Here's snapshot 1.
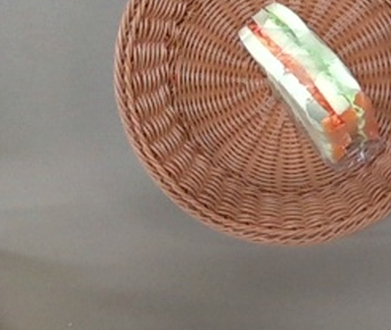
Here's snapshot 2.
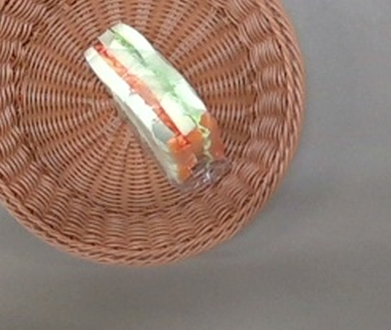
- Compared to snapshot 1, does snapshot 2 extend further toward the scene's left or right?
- Right.
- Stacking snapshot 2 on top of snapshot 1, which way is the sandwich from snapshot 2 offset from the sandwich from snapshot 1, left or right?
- Left.
